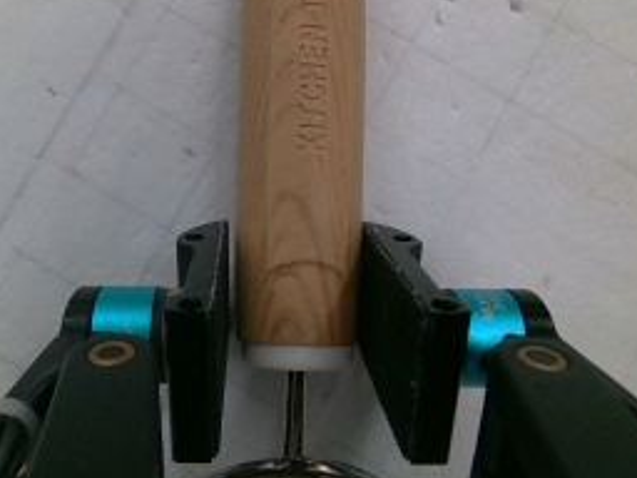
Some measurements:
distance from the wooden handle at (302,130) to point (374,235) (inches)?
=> 0.8 inches.
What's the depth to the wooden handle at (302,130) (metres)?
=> 0.083 metres.
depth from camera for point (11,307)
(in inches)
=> 4.0 inches.
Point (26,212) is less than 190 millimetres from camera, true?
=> Yes.
